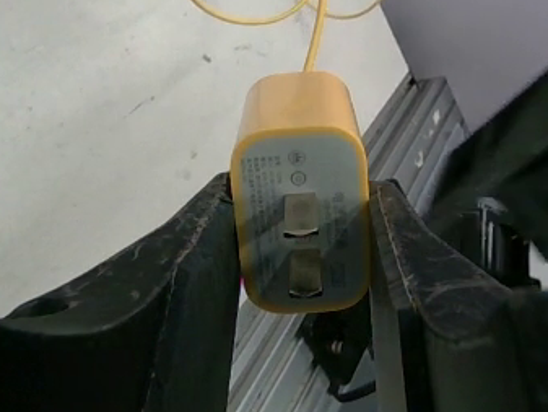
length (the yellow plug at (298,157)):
2 in
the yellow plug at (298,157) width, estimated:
1 in
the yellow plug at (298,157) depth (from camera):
5 in
